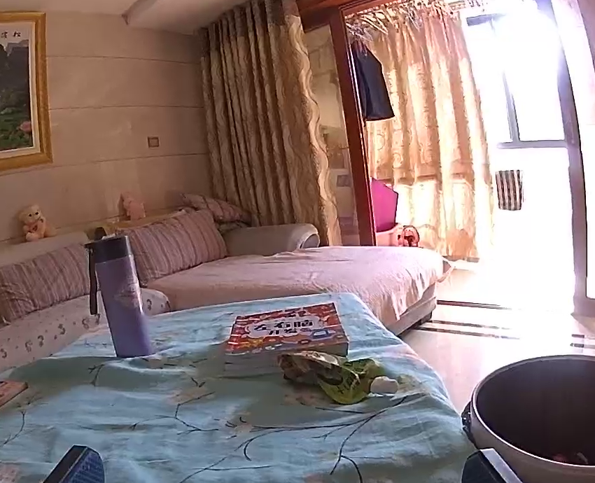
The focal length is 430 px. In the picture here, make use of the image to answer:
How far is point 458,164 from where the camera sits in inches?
139.94

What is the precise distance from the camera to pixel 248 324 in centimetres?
63.1

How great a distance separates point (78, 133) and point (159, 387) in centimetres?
250.9

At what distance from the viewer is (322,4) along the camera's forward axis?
2570 mm

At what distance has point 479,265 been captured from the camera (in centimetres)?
341.9

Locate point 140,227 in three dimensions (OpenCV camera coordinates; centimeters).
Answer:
(-90.4, -10.1, 239.5)

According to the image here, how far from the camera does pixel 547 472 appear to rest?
8.70 inches

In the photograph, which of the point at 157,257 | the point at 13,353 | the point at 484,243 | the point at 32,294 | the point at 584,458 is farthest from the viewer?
the point at 484,243

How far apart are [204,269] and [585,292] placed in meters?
2.085

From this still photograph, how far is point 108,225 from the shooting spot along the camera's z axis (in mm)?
2599

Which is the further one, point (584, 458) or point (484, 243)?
point (484, 243)

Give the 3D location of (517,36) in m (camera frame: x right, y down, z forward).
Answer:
(1.785, -1.781, 2.946)

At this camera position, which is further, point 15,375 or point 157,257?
point 157,257

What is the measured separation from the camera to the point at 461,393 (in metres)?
1.358

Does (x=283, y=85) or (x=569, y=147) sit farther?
(x=283, y=85)

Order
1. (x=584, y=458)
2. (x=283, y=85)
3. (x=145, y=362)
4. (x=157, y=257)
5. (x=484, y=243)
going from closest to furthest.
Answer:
1. (x=584, y=458)
2. (x=145, y=362)
3. (x=157, y=257)
4. (x=283, y=85)
5. (x=484, y=243)

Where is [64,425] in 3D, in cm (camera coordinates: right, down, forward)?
(-27.1, 20.2, 41.1)

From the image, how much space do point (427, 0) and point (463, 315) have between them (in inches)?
84.84

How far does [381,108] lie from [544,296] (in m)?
1.983

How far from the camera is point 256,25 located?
9.041 ft

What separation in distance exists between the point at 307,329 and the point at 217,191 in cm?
282.0

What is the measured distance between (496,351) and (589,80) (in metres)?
1.472

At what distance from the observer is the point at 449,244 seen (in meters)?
3.691
